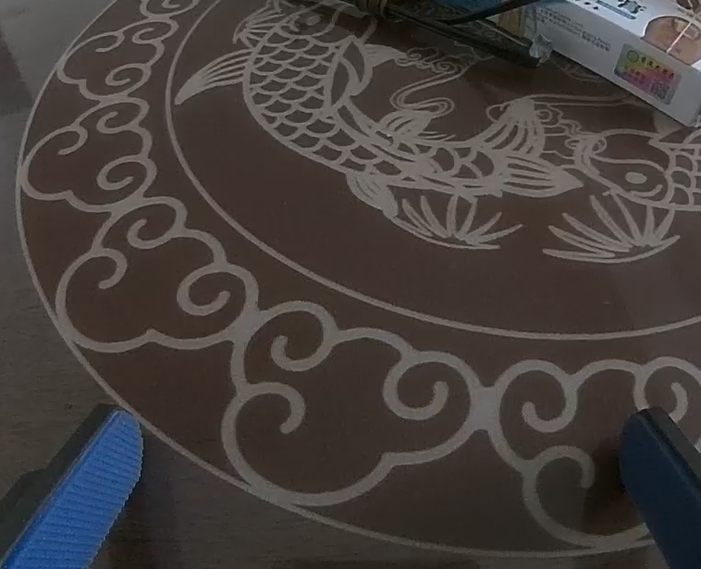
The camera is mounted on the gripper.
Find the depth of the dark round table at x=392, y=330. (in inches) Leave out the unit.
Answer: 5.1
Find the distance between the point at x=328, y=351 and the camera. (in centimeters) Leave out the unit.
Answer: 12.9
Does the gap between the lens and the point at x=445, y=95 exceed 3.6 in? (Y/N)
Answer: Y
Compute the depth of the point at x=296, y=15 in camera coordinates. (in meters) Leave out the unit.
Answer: 0.204
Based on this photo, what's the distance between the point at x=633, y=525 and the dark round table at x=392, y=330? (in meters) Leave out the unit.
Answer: 0.070
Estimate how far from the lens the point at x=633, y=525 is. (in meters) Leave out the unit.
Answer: 0.103
